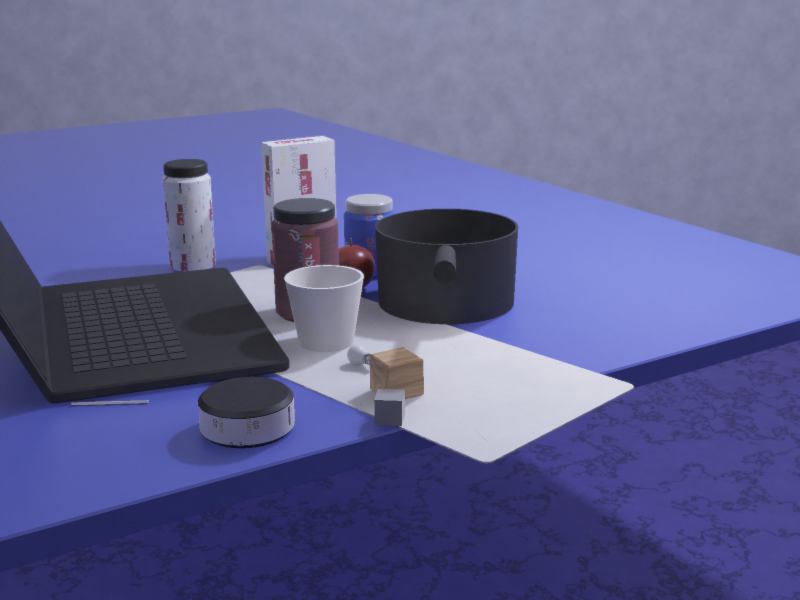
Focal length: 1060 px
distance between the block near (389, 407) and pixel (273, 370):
17 centimetres
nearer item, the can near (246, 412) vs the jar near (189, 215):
the can
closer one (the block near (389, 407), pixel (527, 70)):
the block near (389, 407)
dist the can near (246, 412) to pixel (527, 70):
267 centimetres
